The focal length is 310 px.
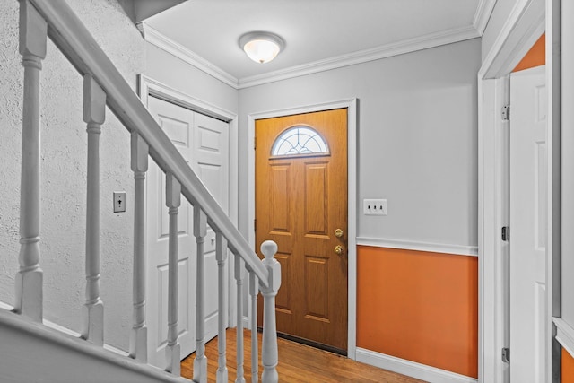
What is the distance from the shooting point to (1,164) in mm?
1177

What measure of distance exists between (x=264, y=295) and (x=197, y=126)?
1555 mm

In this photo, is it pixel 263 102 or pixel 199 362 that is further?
pixel 263 102

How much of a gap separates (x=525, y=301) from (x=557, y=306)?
1003 mm

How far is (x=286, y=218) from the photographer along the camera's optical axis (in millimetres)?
2574

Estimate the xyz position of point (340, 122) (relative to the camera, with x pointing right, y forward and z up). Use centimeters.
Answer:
(41, 235, 53)

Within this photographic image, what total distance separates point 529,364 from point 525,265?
55cm

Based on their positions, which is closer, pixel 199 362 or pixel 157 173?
pixel 199 362

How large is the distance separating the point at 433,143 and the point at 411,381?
1.60 meters

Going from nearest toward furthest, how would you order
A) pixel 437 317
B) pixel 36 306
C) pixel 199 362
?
pixel 36 306
pixel 199 362
pixel 437 317

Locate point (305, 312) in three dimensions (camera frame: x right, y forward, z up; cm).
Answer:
(15, 250, -99)

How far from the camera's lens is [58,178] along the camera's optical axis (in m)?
1.38

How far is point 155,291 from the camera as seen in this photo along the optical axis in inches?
80.7

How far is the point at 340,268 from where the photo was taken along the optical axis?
2.36 meters

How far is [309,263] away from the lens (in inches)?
97.6

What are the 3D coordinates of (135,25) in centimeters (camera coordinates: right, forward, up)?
(-88, 179, 97)

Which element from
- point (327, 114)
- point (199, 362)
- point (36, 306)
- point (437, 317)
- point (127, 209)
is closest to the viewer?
point (36, 306)

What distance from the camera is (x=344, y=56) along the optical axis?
2314mm

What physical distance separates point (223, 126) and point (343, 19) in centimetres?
132

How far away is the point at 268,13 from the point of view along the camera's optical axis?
179cm

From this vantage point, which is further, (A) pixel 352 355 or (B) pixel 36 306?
(A) pixel 352 355

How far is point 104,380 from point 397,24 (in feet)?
7.29

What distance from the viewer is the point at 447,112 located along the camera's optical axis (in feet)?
6.61
